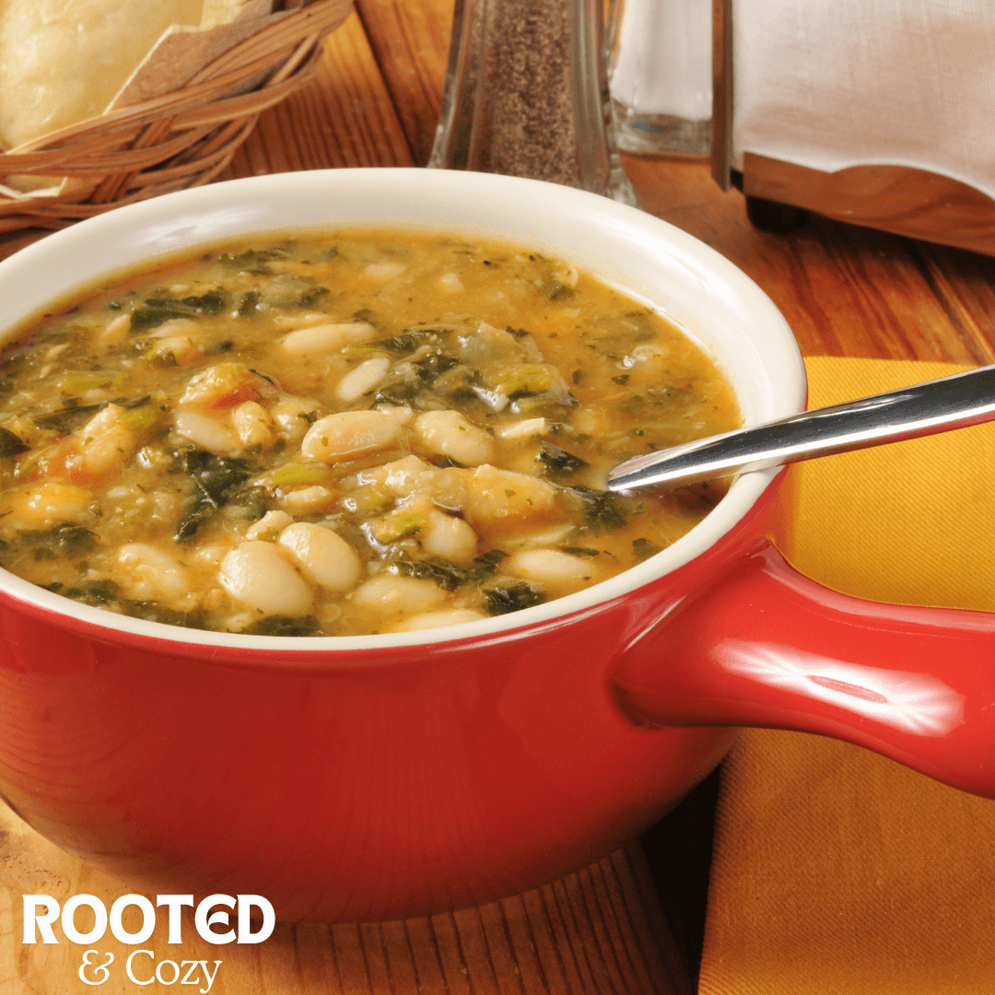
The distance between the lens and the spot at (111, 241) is 30.7 cm.
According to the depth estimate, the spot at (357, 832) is 23.0 cm from the camera.
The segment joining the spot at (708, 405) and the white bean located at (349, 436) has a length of 5.5 cm.
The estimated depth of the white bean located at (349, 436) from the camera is 28.0 cm.
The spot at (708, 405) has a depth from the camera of 29.0 cm.
